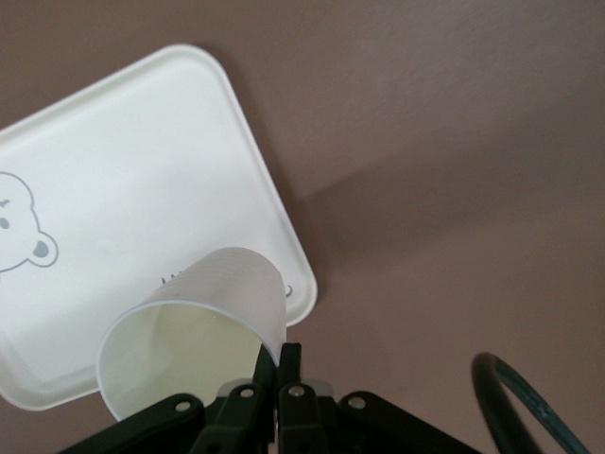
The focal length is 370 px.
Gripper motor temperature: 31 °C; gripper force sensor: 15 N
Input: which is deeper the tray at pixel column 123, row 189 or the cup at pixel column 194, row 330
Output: The tray.
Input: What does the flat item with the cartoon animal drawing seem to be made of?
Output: White plastic
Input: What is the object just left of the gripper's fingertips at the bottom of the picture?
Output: It is a white cup tipped on its side.
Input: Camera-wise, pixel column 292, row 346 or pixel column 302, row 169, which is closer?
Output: Pixel column 292, row 346.
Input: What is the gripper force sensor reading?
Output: 15 N
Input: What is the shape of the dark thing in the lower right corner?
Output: It is thin and tube-like, bent into a curved hook.
